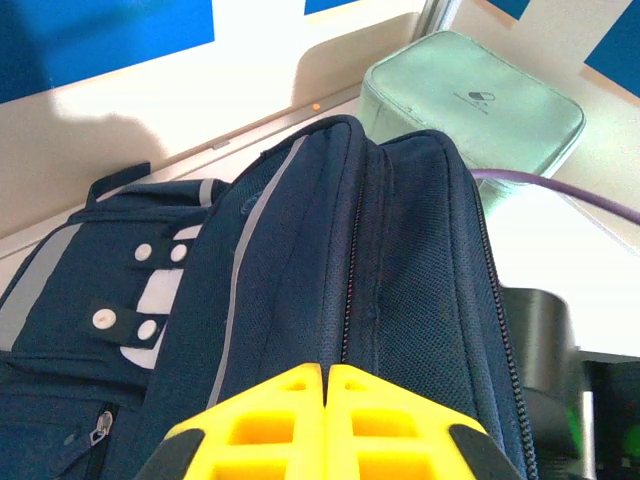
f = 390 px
In this image, the depth of the spot at (482, 265) is roughly 116 millimetres.
The distance between the camera and the spot at (78, 332) comes out to 295 millimetres.
In camera coordinates, the spot at (601, 33) has a depth of 504 millimetres.
Checking the spot at (106, 131) against the spot at (401, 46), the farther from the camera turns out to be the spot at (401, 46).
